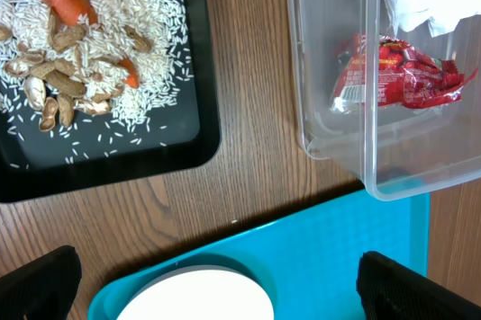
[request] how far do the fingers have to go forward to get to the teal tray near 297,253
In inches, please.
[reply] 7.6in in the pointing direction.
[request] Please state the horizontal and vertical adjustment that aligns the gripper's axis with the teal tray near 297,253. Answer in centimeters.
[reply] The gripper should go 9.2cm right and 18.3cm down.
